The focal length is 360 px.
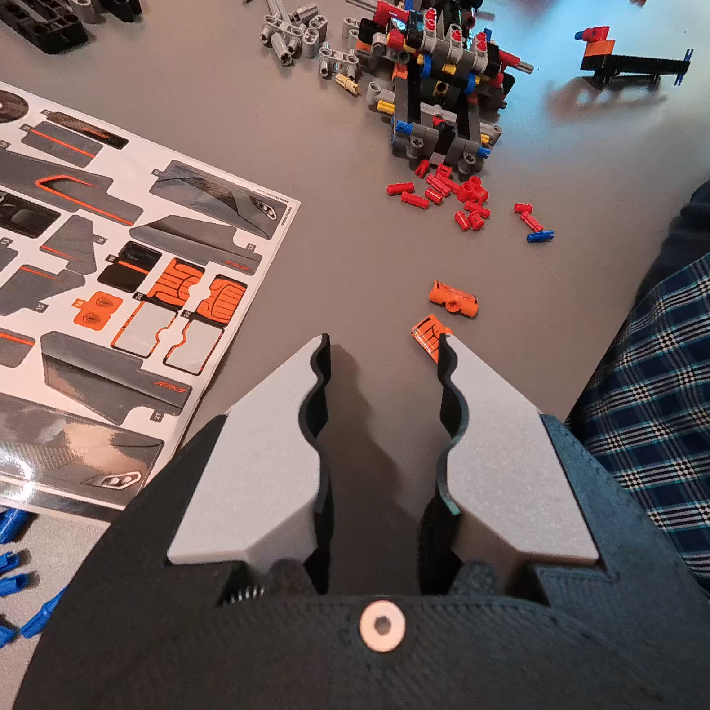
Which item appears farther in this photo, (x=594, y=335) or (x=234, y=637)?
(x=594, y=335)

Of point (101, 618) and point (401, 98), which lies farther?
point (401, 98)

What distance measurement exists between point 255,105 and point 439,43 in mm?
106

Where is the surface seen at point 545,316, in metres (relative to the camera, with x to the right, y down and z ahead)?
(0.106, -0.020, 0.192)

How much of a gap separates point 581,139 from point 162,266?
0.944ft

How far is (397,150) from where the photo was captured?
0.219m

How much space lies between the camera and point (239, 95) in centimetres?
21.2

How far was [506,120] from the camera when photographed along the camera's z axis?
24.9 cm

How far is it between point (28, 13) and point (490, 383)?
27.2 cm

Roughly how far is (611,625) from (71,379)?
168mm

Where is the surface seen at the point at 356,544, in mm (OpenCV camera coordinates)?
(1, 73, 135)

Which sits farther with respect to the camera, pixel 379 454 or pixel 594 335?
pixel 594 335

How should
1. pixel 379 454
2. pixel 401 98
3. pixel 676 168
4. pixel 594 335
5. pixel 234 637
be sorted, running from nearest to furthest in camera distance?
1. pixel 234 637
2. pixel 379 454
3. pixel 594 335
4. pixel 401 98
5. pixel 676 168

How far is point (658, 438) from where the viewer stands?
0.504 feet

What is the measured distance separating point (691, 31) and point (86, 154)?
0.552 m

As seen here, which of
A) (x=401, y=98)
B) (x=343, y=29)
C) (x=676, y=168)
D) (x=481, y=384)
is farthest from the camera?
(x=676, y=168)

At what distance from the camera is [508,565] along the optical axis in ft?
0.192

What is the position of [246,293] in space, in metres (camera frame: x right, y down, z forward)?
(-0.047, -0.026, 0.167)

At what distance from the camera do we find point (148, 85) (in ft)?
0.667

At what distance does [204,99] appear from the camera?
0.678 ft

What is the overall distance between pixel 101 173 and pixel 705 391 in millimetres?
280

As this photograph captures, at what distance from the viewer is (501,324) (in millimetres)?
185

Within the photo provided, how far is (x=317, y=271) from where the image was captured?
178 millimetres
